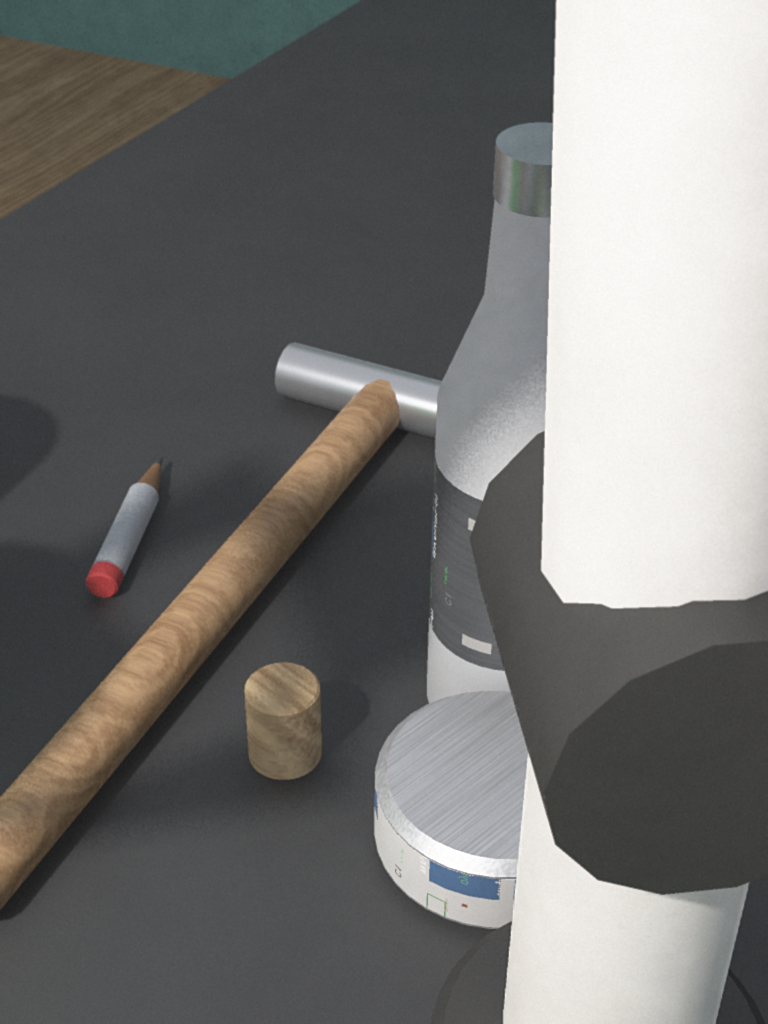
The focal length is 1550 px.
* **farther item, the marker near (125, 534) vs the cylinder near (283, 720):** the marker
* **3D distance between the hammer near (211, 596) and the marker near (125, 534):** 6.8cm
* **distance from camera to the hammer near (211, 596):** 61.5cm
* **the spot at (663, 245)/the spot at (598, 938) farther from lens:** the spot at (598, 938)
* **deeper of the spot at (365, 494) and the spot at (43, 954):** the spot at (365, 494)
